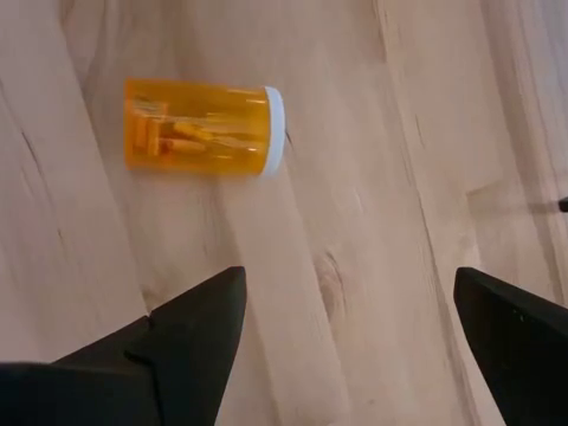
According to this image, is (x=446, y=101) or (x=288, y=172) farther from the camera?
(x=446, y=101)

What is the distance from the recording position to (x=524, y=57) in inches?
12.38

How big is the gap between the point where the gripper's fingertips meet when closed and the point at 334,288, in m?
0.124

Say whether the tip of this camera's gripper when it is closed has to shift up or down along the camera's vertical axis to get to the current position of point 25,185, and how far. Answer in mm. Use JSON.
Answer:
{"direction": "up", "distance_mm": 31}

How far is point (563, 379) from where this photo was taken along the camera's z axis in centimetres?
6.2

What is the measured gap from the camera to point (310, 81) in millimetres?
231

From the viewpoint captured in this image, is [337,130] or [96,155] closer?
[96,155]

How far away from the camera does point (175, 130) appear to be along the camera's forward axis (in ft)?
0.588

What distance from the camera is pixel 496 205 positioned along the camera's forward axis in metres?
0.289

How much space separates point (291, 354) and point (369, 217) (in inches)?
3.77

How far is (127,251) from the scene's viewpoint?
0.613 feet

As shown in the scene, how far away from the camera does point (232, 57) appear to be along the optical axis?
0.698 ft

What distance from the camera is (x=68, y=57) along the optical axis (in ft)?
0.600

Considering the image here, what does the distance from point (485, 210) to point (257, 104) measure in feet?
0.675

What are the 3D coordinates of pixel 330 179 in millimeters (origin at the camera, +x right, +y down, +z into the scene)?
(29, -21, 232)

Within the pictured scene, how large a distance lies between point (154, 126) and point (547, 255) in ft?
1.073

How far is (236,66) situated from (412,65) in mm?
129

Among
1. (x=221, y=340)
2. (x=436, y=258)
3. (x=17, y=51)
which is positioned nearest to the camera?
(x=221, y=340)

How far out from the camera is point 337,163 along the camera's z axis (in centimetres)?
23.5

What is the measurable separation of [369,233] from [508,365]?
6.48 inches

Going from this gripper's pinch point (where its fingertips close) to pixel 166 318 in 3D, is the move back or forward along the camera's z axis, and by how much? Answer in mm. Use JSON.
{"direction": "back", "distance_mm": 34}

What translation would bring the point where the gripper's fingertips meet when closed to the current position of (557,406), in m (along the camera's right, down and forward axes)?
(0.029, 0.016, -0.044)

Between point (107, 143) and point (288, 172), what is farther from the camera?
point (288, 172)

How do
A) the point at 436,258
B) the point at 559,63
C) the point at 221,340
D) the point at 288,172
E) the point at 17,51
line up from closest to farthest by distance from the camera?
the point at 221,340, the point at 17,51, the point at 288,172, the point at 436,258, the point at 559,63

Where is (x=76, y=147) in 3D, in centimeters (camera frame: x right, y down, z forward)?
(-9.3, -3.0, 18.2)

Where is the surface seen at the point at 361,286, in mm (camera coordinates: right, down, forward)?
(49, 46, 236)

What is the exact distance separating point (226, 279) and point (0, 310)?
127 millimetres
